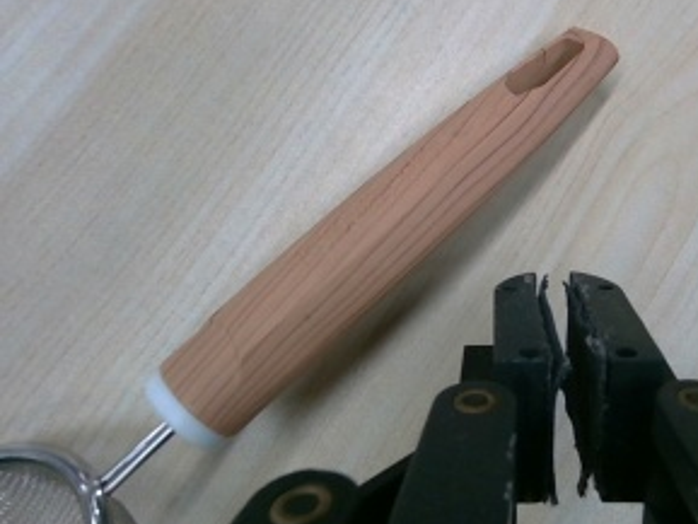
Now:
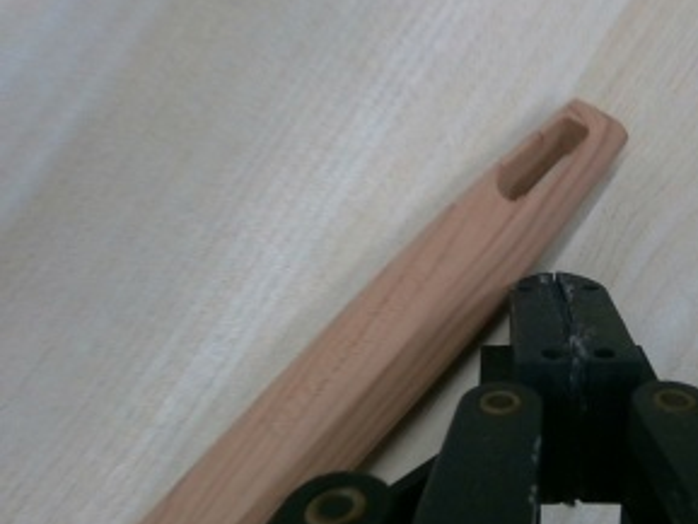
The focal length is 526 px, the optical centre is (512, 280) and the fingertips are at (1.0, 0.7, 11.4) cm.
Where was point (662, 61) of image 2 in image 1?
out of view
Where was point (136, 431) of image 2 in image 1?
[167, 292]
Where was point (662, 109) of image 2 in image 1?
[631, 28]
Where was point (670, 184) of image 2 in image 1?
[640, 90]
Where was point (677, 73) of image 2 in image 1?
out of view
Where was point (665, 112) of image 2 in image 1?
[633, 30]
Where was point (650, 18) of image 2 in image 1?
out of view
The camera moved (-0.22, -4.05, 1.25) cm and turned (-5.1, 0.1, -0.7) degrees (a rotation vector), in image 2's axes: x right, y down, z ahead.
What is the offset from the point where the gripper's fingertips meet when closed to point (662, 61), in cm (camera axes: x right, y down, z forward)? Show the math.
Match in image 1: out of view, so can't triangulate
Depth ~ 12.2 cm
Right of the camera = (x - centre x) * depth / focal length = (662 - 512) * 12.2 / 526 = 3.5 cm
Down from the camera = (y - centre y) * depth / focal length = (61 - 280) * 12.2 / 526 = -5.1 cm
Offset = (right, down, depth) - fingertips = (3.5, -5.1, 12.2) - (1.0, 0.7, 11.4) = (2.5, -5.8, 0.8) cm
Between the fingers? no
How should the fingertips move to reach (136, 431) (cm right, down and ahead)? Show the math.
Match in image 1: (167, 292)
Lens distortion: small
Corrected for the turn = (167, 292) rotated by (5.1, -0.1, 0.7) degrees = (165, 241)
Parallax in y = 241 - 431 = -190 px
Pixels from centre = 241 - 280 = -39 px
Depth = (focal length * move down - pixels from centre * move ahead) / parallax = (526 * (-4.05) - (-39) * 1.25) / (-190) = (-2130.3 - (-48.75)) / (-190) = -2081.55 / (-190) = 11.0 cm
Right of the camera = (x - centre x) * depth / focal length = (136 - 512) * 11.0 / 526 = -7.9 cm
Down from the camera = (y - centre y) * depth / focal length = (431 - 280) * 11.0 / 526 = 3.2 cm
Offset = (right, down, depth) - fingertips = (-7.9, 3.2, 11.0) - (1.0, 0.7, 11.4) = (-8.9, 2.5, -0.4) cm
Between the fingers? no
